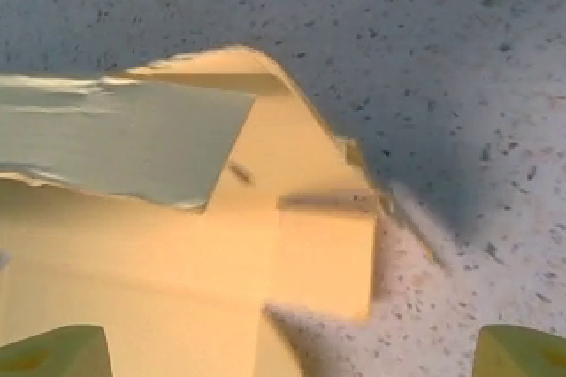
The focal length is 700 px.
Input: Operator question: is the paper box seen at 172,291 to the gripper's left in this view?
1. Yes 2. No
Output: 1
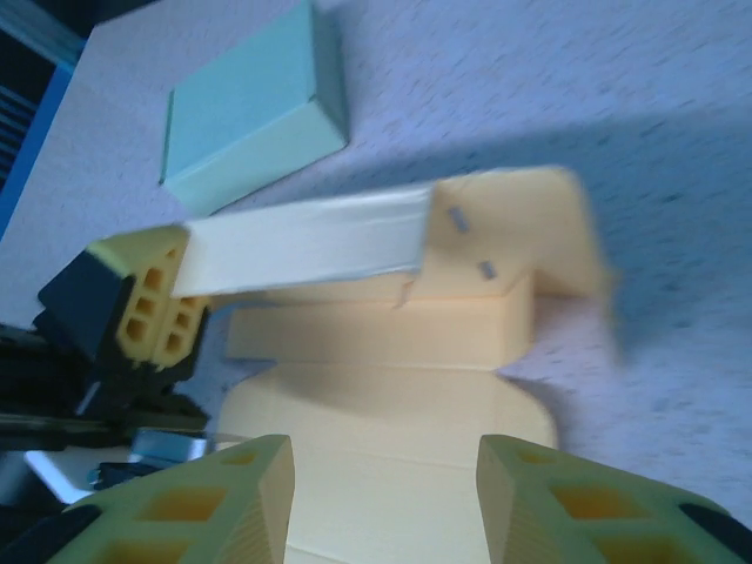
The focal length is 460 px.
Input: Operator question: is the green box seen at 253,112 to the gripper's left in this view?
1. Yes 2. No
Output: 1
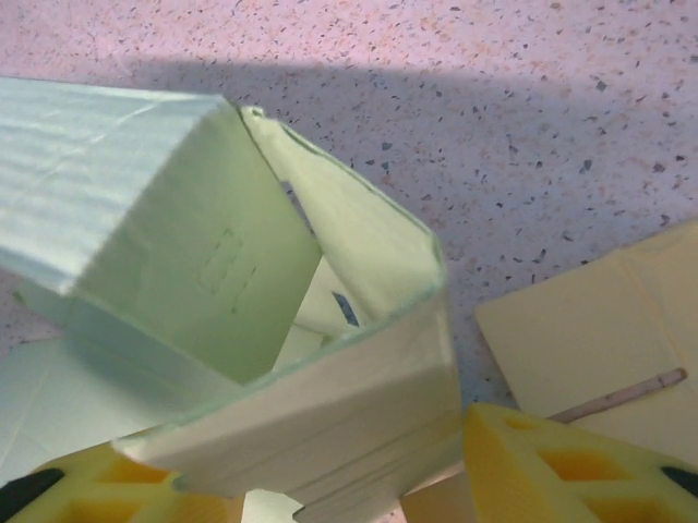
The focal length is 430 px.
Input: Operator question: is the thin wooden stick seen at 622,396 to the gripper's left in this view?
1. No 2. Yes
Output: 1
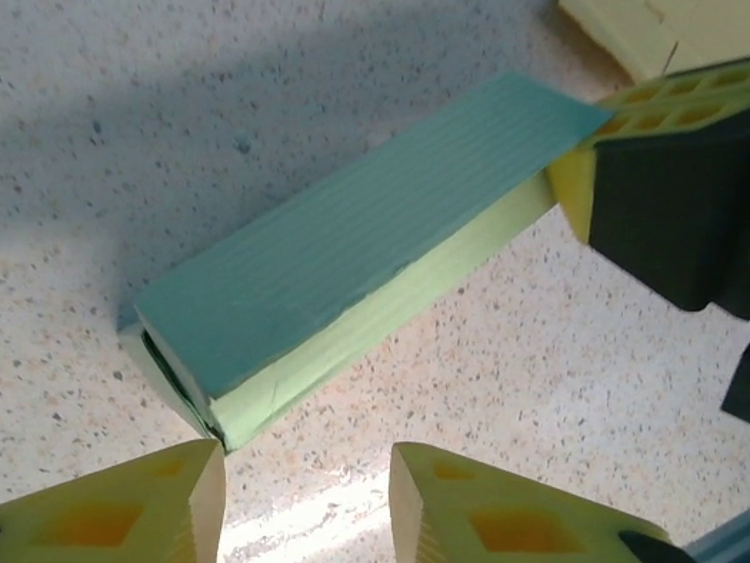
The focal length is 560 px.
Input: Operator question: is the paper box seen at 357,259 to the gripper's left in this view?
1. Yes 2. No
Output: 2
